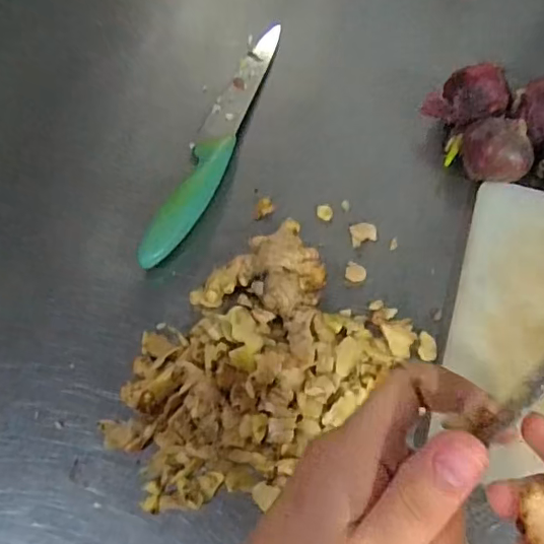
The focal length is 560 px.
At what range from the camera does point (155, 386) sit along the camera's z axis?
0.37 metres

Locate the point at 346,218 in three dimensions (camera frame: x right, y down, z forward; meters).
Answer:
(0.062, -0.044, 0.468)

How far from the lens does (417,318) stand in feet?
1.37

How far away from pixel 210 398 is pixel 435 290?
191 mm

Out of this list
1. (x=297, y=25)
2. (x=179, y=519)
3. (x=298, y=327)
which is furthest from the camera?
(x=297, y=25)

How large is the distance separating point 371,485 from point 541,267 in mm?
314

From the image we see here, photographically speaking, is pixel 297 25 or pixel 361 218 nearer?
pixel 361 218

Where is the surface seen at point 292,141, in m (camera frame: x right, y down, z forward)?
(0.019, -0.118, 0.511)

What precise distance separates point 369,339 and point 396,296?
51 millimetres

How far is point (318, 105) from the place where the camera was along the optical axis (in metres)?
0.53

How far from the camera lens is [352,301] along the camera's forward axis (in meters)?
0.43

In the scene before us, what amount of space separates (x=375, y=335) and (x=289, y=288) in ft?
0.23

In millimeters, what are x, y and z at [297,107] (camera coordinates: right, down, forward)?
(24, -154, 529)

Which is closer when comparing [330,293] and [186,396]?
[186,396]

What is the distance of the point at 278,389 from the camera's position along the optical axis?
1.184 feet

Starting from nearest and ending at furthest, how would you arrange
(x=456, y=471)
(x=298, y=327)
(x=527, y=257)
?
1. (x=456, y=471)
2. (x=298, y=327)
3. (x=527, y=257)

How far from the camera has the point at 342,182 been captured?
49.4cm

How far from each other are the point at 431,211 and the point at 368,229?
62mm

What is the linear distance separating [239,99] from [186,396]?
0.951 ft

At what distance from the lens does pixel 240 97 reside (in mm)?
530

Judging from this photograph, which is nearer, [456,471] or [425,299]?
[456,471]

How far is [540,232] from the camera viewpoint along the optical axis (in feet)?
1.50

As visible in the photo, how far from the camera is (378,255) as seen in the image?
1.477ft
